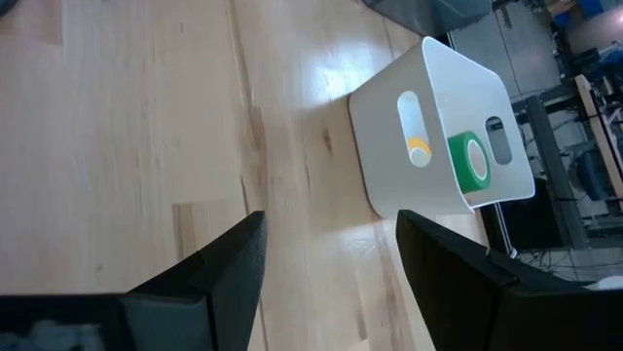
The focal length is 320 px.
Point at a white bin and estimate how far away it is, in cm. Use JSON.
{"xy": [451, 91], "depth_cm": 35.8}
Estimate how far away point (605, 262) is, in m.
2.295
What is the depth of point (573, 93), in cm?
243.9
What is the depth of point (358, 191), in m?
0.271
